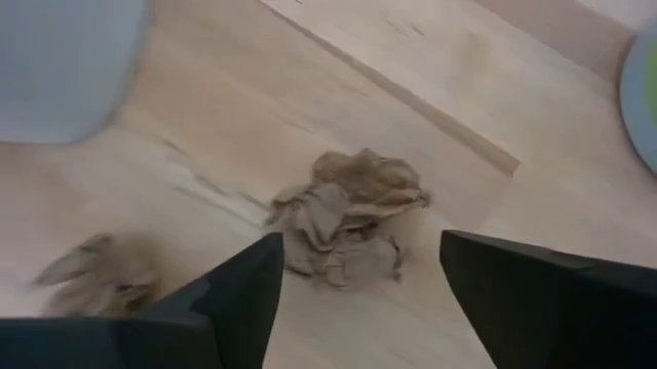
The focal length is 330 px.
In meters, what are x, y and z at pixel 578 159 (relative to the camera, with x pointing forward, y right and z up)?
(0.159, 0.120, 0.013)

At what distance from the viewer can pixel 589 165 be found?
158mm

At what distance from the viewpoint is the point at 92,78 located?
17.3 centimetres

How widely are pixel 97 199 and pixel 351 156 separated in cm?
12.9

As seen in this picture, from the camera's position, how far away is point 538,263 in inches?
2.61

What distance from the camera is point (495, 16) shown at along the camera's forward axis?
6.70 inches

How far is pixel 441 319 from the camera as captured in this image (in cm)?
15.1

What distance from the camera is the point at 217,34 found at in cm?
17.4

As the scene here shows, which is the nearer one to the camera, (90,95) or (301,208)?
(301,208)

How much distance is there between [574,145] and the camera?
160 millimetres

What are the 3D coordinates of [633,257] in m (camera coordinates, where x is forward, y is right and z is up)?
(0.151, 0.140, -0.033)

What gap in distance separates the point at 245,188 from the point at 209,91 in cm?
5.4

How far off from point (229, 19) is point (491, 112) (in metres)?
0.143

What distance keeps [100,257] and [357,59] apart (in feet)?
0.503

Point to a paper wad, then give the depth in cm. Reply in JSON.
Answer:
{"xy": [344, 213], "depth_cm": 14.4}

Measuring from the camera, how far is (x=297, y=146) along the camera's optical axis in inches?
6.47
